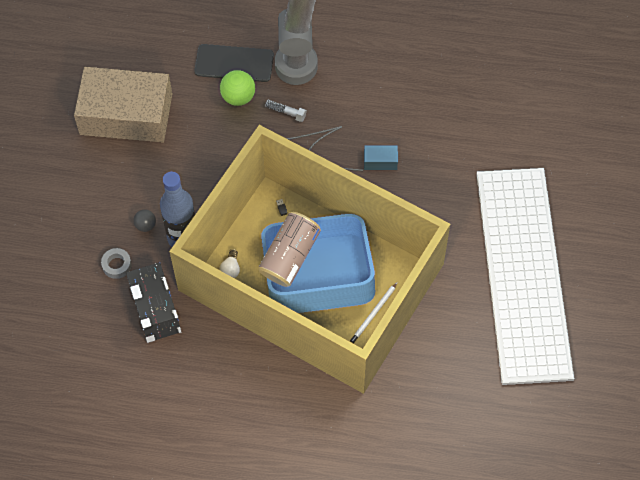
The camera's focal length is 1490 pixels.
estimated 3D distance, the block seen at (380,157) to pixel (5,195) (cm) = 73
sensor-to-pen seen at (373,313) distance (cm) = 274
distance between the can seen at (289,249) and the pen seen at (373,313) (cm) = 22
pixel (519,211) → pixel (77,378) length (cm) = 88
range to the can seen at (289,249) (cm) = 263
